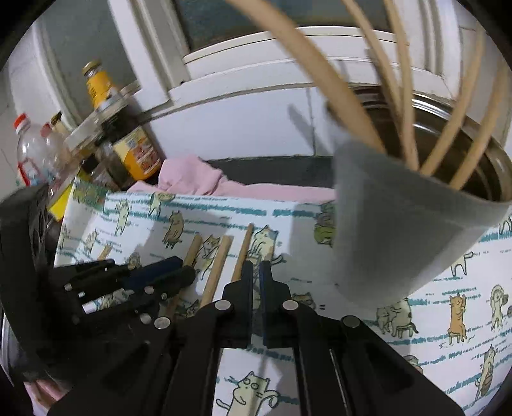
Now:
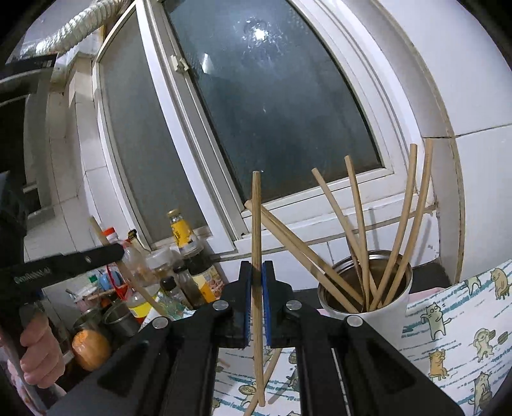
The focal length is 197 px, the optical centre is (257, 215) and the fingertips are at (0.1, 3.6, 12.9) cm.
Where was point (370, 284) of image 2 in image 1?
[412, 151]
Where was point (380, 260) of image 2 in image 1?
[432, 116]
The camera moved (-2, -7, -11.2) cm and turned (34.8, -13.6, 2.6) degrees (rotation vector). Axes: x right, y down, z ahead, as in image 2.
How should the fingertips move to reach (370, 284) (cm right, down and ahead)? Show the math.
In image 1: (412, 151)
Lens distortion: significant, but it mostly cancels in the depth
Corrected for the turn = (412, 151) rotated by (-34.8, 13.6, -2.6) degrees = (500, 264)
Parallax in x = 500 - 370 = 130 px
Pixels from centre = 500 - 257 = 243 px
Depth = (focal length × move right - pixels from centre × move ahead) / parallax = (197 × (-2) - 243 × (-11.2)) / 130 = (-394 - (-2721.6)) / 130 = 2327.6 / 130 = 17.9 cm
Right of the camera ≈ 12.3 cm
Down from the camera ≈ 7.5 cm
Offset = (right, down, depth) - fingertips = (12.3, 7.5, 17.9) - (0.1, 3.6, 12.9) = (12.2, 3.9, 5.0) cm
Between the fingers? no
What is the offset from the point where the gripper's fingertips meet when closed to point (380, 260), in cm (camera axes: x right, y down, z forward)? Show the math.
In image 1: (432, 116)
Lens distortion: too large to triangulate
Estimated depth ≈ 18.1 cm
Right of the camera ≈ 13.6 cm
Down from the camera ≈ 4.9 cm
Offset = (right, down, depth) - fingertips = (13.6, 4.9, 18.1) - (0.1, 3.6, 12.9) = (13.5, 1.3, 5.2) cm
Between the fingers? no
